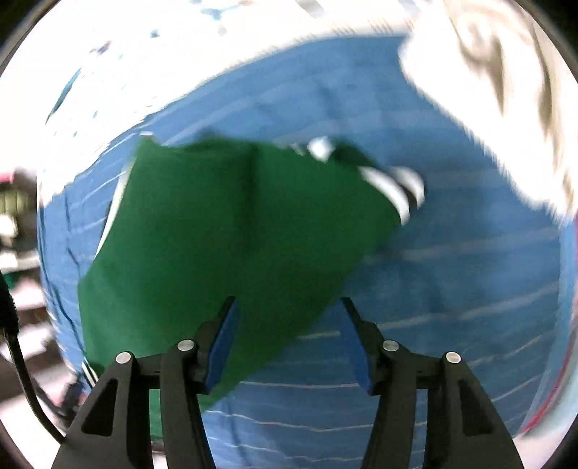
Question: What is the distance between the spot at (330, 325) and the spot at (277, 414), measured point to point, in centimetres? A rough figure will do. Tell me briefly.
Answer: The spot at (277, 414) lies at a distance from the spot at (330, 325) of about 11 centimetres.

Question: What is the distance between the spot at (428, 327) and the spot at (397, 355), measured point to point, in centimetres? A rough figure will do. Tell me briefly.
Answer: The spot at (397, 355) lies at a distance from the spot at (428, 327) of about 9 centimetres.

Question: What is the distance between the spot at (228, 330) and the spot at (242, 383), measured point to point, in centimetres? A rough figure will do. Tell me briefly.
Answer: The spot at (242, 383) lies at a distance from the spot at (228, 330) of about 11 centimetres.

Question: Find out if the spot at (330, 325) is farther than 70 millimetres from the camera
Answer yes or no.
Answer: Yes

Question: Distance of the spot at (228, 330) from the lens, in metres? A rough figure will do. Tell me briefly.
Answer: The depth of the spot at (228, 330) is 0.10 metres.

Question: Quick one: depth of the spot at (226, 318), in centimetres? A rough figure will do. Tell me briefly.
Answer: The spot at (226, 318) has a depth from the camera of 10 centimetres.

